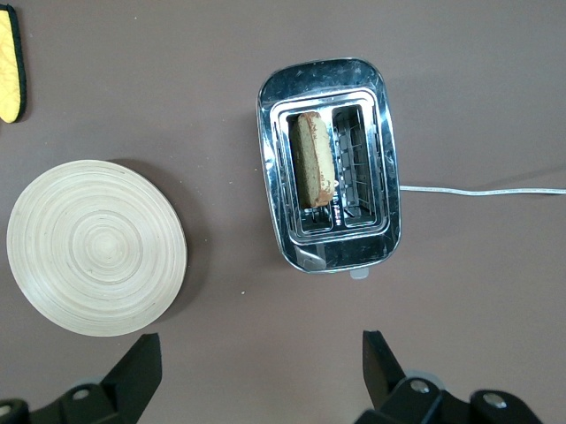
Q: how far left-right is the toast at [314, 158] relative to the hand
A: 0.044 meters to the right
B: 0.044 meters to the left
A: A
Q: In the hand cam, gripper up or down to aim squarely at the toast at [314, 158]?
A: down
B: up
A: B
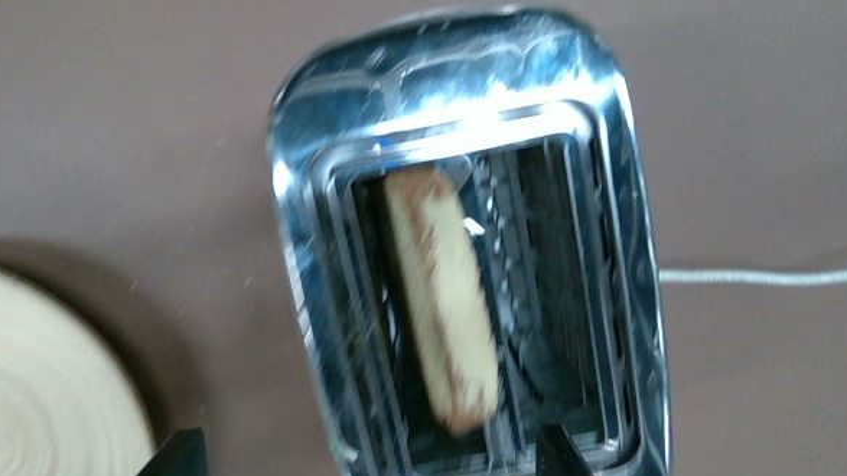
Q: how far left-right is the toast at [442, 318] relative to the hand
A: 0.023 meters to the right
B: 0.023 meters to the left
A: A
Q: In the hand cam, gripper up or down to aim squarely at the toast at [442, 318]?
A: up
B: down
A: A
